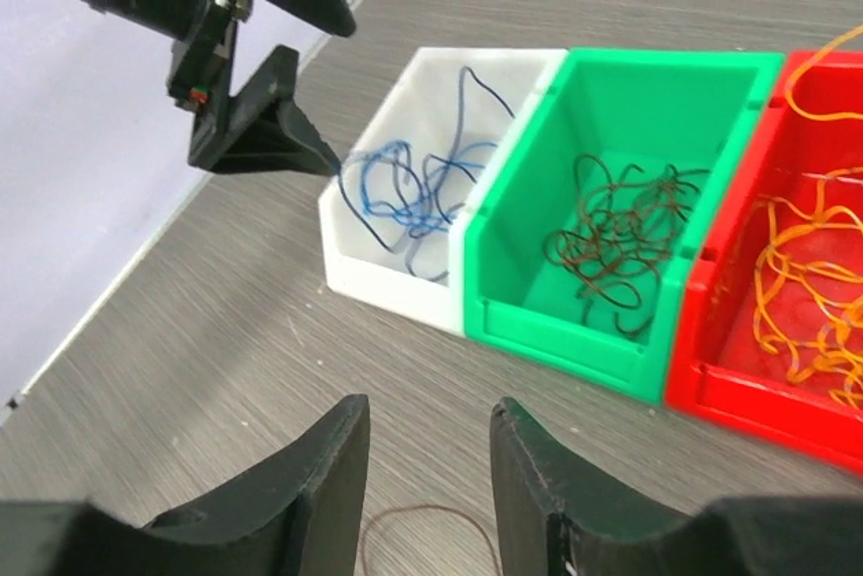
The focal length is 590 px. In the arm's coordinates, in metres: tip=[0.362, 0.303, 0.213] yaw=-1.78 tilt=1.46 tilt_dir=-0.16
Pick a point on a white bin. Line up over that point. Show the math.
White bin: pixel (366, 270)
Going straight down, the gripper lands at: (588, 564)
Offset right in the picture ~ -0.110 m
Offset up in the picture ~ 0.187 m
Picture right, in the arm's axes = (cos(yaw), sin(yaw)) = (cos(-1.78), sin(-1.78)) = (-0.208, -0.978)
Picture up, in the arm's axes = (-sin(yaw), cos(yaw)) = (0.978, -0.208)
Move = offset right * picture right + offset up * picture up = -0.110 * (-0.208, -0.978) + 0.187 * (0.978, -0.208) = (0.206, 0.069) m
New position = tip + move = (0.362, 0.303) + (0.206, 0.069) = (0.568, 0.372) m
Distance to move = sqrt(0.206**2 + 0.069**2) = 0.217 m
Already lined up (within 0.02 m)? 0.217 >= 0.02, so no
